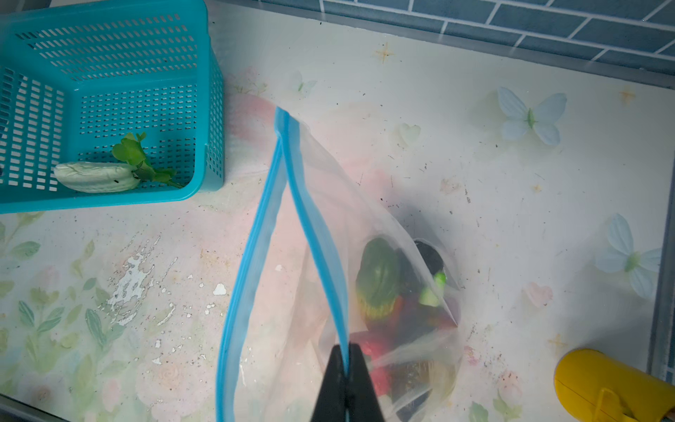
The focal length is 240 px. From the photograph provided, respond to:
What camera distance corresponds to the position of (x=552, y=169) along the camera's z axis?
36.8 cm

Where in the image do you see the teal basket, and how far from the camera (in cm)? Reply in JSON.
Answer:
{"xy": [208, 109], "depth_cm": 30.2}

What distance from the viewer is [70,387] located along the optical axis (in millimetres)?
380

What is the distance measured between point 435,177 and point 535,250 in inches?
7.02

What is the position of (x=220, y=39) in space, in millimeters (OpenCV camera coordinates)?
(-220, -305, 428)

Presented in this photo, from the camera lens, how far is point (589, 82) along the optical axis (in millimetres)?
378

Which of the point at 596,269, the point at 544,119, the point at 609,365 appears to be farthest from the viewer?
the point at 544,119

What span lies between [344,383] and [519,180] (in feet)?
1.363

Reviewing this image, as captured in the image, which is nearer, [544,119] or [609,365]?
[609,365]

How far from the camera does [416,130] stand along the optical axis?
0.387m

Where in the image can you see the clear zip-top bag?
(365, 204)

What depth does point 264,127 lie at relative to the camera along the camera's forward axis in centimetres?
40.4

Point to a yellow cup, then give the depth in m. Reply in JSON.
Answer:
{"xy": [602, 387], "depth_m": 0.273}

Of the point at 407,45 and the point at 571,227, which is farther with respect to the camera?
the point at 407,45

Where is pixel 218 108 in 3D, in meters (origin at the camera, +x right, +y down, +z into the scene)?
(-0.199, -0.168, 0.377)

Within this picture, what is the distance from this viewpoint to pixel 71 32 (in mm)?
344

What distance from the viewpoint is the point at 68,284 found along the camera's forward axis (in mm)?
398

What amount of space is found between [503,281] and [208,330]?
1.505ft

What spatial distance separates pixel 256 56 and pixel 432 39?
1.005 ft

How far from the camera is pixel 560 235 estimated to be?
1.171 feet
